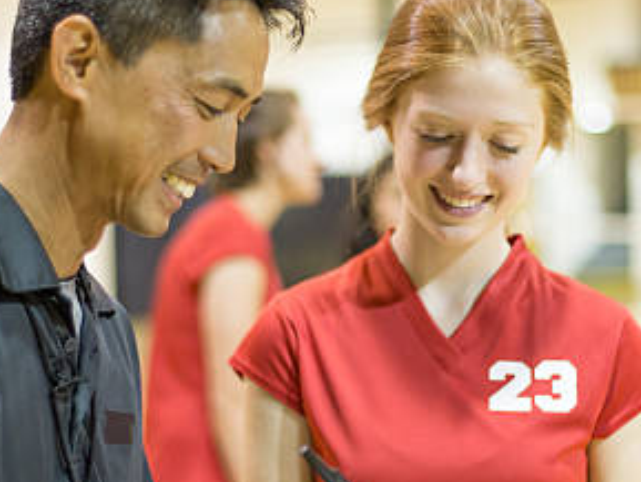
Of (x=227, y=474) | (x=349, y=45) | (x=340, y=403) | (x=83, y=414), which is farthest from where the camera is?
(x=349, y=45)

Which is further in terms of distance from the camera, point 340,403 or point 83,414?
point 340,403

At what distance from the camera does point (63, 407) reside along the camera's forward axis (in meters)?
1.20

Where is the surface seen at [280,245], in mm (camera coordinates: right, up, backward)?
(-422, -49, -15171)

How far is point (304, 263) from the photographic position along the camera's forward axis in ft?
48.5

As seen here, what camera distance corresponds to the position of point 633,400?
5.48ft

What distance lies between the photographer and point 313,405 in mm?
1659

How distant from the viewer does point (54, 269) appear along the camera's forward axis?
48.3 inches

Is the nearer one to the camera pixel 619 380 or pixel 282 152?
pixel 619 380

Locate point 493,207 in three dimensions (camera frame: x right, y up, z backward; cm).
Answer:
(21, 4, -171)

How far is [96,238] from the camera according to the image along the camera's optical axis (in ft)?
4.21

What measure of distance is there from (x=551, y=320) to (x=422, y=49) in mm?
358

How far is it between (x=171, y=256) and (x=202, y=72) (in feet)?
6.89

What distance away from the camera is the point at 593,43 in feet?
81.1

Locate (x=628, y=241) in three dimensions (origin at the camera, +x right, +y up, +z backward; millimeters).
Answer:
(5439, 3, -24999)

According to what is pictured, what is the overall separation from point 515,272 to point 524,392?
6.7 inches

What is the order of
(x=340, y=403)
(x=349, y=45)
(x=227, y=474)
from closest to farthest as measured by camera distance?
(x=340, y=403)
(x=227, y=474)
(x=349, y=45)

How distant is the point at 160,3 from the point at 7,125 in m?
0.18

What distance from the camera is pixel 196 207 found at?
17744mm

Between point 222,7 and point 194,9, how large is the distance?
0.09 ft

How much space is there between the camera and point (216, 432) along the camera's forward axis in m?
3.11

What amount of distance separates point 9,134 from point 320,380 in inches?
22.6

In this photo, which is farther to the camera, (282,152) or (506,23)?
(282,152)
